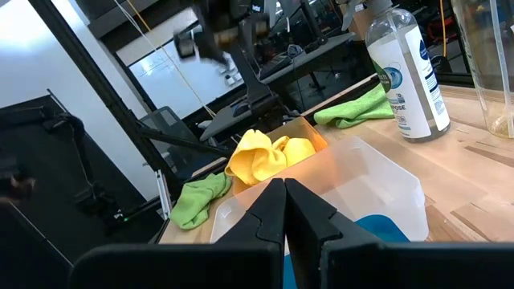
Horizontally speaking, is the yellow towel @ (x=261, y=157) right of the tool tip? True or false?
False.
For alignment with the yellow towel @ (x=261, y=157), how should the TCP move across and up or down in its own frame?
Left: 1.0 cm, down: 14.8 cm.
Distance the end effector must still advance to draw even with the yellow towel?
37.8 cm.
